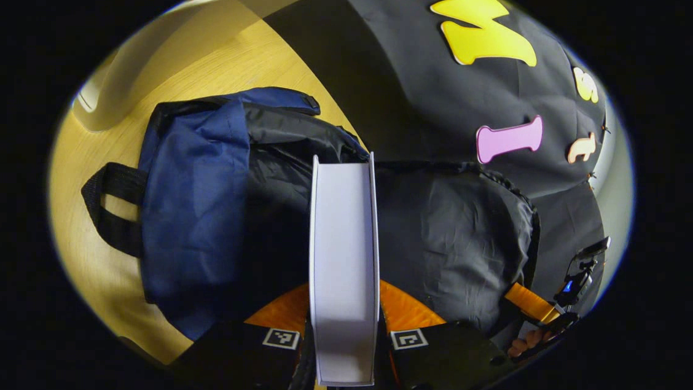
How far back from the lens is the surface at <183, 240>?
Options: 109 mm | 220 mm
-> 109 mm
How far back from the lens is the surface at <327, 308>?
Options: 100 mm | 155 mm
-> 100 mm
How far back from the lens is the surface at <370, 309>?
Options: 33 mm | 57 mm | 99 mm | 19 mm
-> 99 mm
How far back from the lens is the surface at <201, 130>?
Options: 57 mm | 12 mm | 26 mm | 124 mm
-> 124 mm
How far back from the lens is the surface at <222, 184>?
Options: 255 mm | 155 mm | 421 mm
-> 155 mm
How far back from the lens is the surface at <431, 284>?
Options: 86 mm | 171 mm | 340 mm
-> 171 mm
